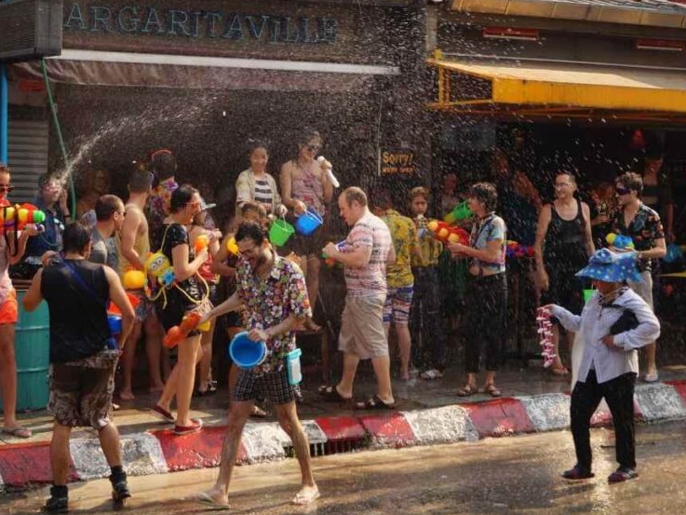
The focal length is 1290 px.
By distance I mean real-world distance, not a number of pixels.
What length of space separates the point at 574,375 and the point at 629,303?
26.5 inches

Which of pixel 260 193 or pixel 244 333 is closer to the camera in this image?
pixel 244 333

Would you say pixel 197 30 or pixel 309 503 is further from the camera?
pixel 197 30

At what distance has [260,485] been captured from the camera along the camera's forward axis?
342 inches

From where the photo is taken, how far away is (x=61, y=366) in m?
7.85

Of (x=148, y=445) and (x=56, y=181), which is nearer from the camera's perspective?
(x=148, y=445)

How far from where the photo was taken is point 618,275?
28.0ft

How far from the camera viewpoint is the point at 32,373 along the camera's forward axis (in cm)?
1013

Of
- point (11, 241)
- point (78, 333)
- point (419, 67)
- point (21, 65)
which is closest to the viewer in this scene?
point (78, 333)

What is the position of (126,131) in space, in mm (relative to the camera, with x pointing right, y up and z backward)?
(-2249, 1304, -13414)

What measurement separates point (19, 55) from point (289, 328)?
3.78m

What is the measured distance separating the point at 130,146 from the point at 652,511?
24.4ft

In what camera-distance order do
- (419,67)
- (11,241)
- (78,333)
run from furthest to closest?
(419,67)
(11,241)
(78,333)

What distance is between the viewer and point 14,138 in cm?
1214

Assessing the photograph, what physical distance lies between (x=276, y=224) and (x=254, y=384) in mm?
2523

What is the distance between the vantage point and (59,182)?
10.9 metres

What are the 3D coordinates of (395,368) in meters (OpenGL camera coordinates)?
(0.51, -1.08, -12.56)

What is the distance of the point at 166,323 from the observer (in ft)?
31.9

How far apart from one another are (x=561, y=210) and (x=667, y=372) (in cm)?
209

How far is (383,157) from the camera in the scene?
1359cm

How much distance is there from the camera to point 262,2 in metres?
12.9

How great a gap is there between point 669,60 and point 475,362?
663 cm

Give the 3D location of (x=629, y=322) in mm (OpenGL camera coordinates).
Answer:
(1906, -433, -8541)
